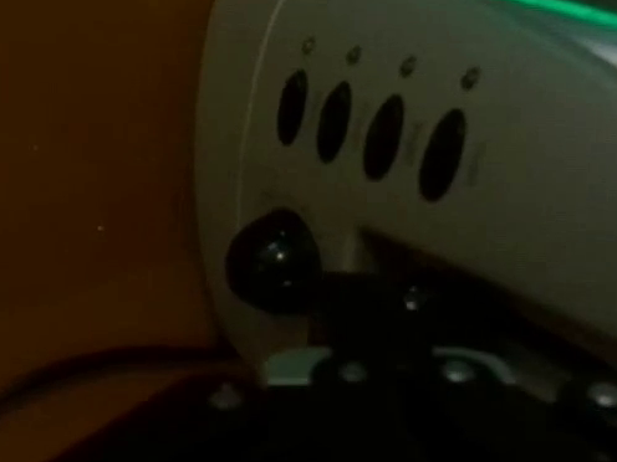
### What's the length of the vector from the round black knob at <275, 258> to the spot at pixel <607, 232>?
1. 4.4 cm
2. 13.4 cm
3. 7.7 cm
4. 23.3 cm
3. 7.7 cm

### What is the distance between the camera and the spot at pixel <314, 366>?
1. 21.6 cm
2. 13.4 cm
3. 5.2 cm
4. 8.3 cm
2. 13.4 cm

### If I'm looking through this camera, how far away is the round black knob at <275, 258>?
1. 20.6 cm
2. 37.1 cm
1. 20.6 cm

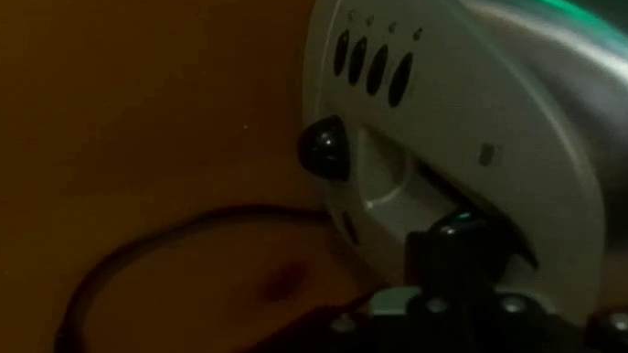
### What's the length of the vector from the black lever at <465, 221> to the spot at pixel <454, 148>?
2.1 cm

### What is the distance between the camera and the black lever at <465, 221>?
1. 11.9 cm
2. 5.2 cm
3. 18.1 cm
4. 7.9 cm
3. 18.1 cm

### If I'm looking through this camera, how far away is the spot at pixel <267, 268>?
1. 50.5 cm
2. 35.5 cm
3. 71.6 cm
2. 35.5 cm

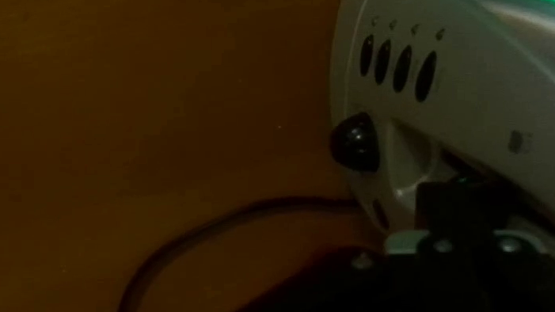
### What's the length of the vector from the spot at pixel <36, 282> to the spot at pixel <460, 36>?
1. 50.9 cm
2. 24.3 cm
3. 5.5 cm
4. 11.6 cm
2. 24.3 cm

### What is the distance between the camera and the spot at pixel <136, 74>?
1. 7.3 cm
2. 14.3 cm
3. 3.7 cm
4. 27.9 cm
4. 27.9 cm

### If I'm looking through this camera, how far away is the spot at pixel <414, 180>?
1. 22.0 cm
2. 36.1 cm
1. 22.0 cm

